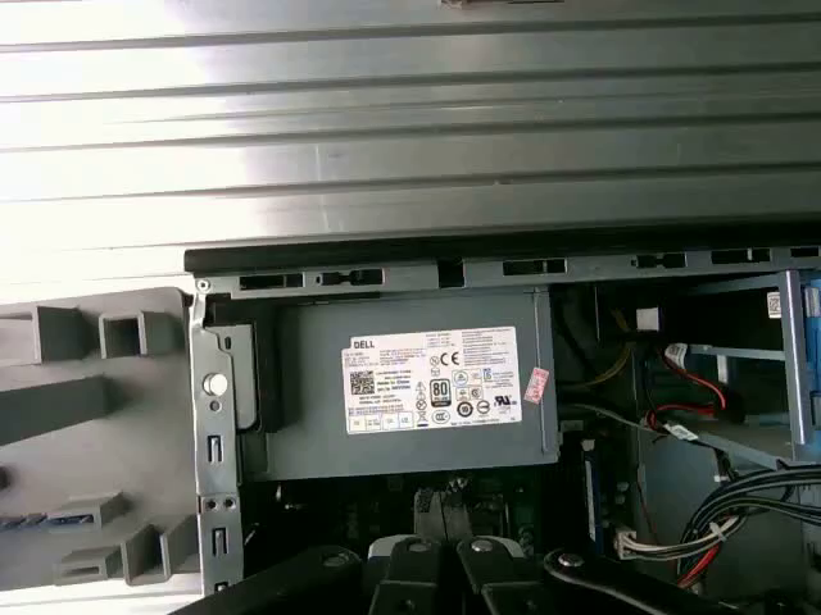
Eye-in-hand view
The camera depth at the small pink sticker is 225 millimetres.
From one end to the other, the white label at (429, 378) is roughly 77 millimetres.
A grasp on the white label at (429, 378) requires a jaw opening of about 42 millimetres.
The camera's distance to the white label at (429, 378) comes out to 224 millimetres.
